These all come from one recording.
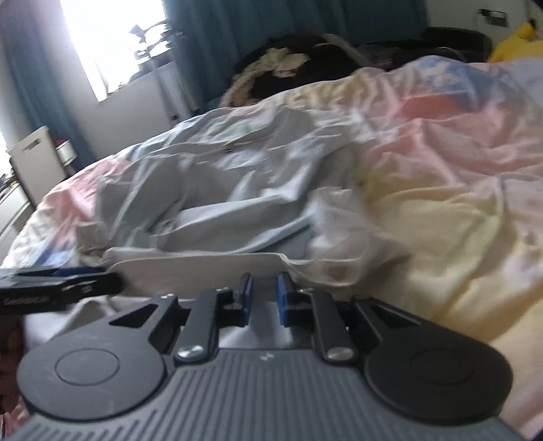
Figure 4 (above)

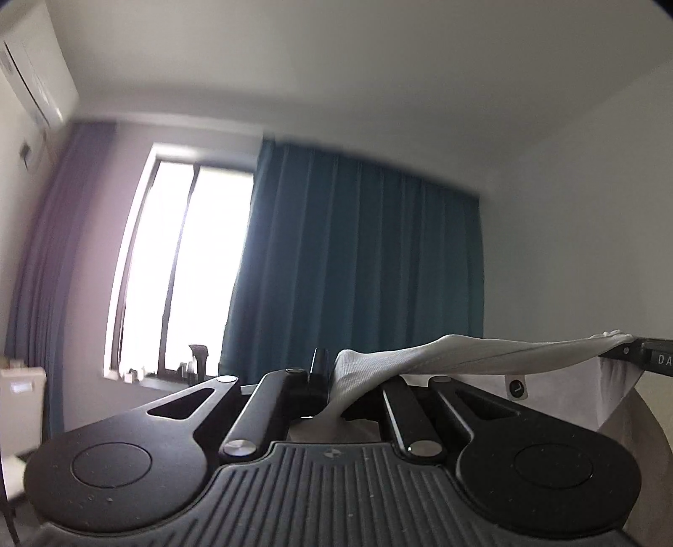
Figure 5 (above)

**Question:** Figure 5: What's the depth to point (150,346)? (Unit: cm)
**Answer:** 159.0

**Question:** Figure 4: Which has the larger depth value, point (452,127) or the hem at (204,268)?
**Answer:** point (452,127)

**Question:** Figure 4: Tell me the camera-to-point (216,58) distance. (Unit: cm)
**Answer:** 126.4

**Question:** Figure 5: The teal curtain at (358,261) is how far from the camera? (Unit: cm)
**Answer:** 184.2

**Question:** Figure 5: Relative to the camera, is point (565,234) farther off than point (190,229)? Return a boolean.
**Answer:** false

